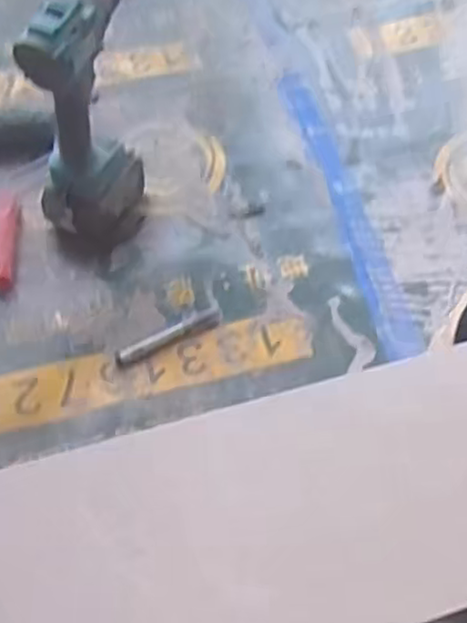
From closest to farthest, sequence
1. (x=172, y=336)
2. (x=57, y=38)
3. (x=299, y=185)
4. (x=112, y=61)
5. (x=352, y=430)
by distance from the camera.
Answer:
(x=352, y=430), (x=57, y=38), (x=172, y=336), (x=299, y=185), (x=112, y=61)

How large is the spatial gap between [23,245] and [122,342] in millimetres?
182

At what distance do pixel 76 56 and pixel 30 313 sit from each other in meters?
0.287

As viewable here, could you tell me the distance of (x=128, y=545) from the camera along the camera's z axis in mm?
401

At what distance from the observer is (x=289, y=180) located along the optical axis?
0.913 metres

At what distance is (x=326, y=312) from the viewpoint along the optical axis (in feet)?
2.652

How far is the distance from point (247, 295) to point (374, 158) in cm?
26.9

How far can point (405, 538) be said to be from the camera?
446 mm

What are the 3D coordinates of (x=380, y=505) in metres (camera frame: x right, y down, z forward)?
(0.100, 0.132, 0.462)

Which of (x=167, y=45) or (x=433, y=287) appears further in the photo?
(x=167, y=45)

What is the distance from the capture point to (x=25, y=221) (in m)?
0.874

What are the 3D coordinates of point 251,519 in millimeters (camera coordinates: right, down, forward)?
(12, 132, 434)

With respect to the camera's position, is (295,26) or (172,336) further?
(295,26)

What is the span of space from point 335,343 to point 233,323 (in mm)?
119

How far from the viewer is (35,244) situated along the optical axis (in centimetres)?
85.1

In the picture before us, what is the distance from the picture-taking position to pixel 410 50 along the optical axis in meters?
1.042

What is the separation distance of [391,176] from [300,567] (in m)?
0.616

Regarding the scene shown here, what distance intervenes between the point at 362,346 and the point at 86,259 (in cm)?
34.3

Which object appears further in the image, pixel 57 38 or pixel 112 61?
pixel 112 61

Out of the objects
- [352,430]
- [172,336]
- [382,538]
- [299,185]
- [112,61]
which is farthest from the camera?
[112,61]

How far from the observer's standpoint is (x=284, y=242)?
2.829 ft

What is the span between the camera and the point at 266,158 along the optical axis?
935 millimetres

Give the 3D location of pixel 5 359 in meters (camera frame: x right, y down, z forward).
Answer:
(-0.252, 0.053, 0.771)
